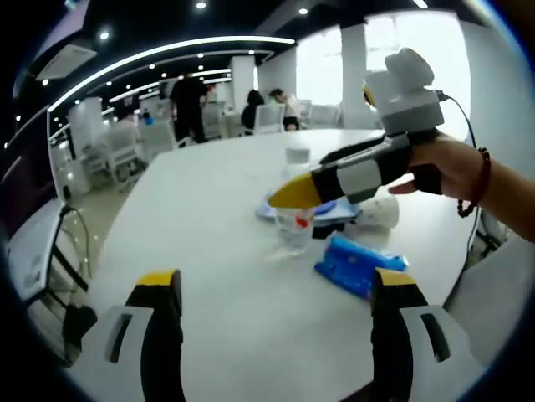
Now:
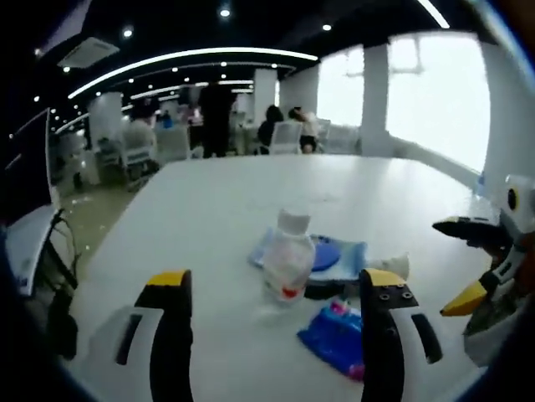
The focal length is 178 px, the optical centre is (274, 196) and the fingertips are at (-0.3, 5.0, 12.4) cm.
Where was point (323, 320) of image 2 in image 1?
[333, 249]
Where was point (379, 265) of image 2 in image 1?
[373, 204]
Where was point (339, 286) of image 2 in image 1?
[340, 224]
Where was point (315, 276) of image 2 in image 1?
[319, 217]
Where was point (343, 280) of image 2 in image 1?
[342, 217]
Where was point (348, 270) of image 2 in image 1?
[345, 210]
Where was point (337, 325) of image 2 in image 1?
[347, 251]
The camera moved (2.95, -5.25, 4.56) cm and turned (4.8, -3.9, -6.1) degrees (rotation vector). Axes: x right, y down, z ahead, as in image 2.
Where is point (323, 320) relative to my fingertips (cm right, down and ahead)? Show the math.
Same point in image 1: (333, 249)
Lens distortion: too large to triangulate
Estimated depth ≈ 18.4 cm
Right of the camera ≈ 6.4 cm
Down from the camera ≈ 16.1 cm
From the fingertips = (right, down, depth) − fingertips = (6.4, 16.1, 18.4) − (-0.3, 5.0, 12.4) = (6.7, 11.1, 6.0) cm
Between the fingers? no
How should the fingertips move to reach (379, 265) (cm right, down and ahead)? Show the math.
Same point in image 1: (373, 204)
Lens distortion: too large to triangulate
Estimated depth ≈ 24.1 cm
Right of the camera ≈ 17.5 cm
Down from the camera ≈ 11.4 cm
From the fingertips = (right, down, depth) − fingertips = (17.5, 11.4, 24.1) − (-0.3, 5.0, 12.4) = (17.8, 6.4, 11.7) cm
Between the fingers? no
